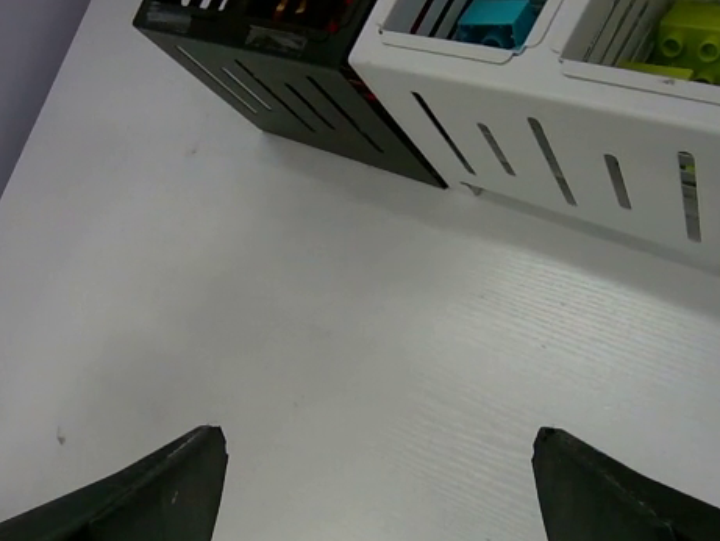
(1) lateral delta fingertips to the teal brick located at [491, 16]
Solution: Right 0.055 m
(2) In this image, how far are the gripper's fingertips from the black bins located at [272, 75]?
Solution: 0.270 m
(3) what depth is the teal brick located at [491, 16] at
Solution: 0.301 m
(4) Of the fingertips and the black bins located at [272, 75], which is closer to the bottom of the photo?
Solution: The fingertips
